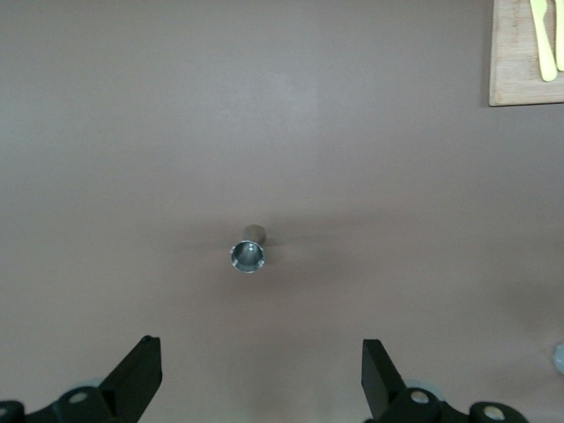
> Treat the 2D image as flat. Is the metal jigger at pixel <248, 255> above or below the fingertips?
above
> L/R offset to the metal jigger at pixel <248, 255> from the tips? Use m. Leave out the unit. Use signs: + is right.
-0.045
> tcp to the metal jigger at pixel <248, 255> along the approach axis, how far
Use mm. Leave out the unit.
338
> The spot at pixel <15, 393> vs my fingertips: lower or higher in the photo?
lower
